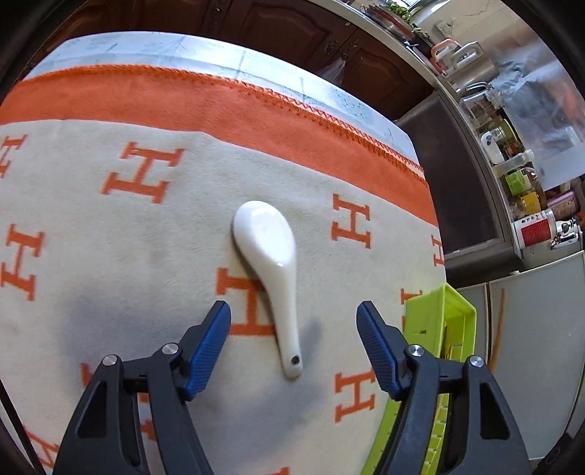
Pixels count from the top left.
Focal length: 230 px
**Question:** Estimate the camera's range to pixel (279, 287). In centimetres, please.
**Answer:** 12.9

**Question:** Estimate the camera's range to pixel (376, 156). In centimetres, please.
**Answer:** 24.9

**Question:** Estimate the camera's range to pixel (329, 73). In centimetres, please.
**Answer:** 55.8

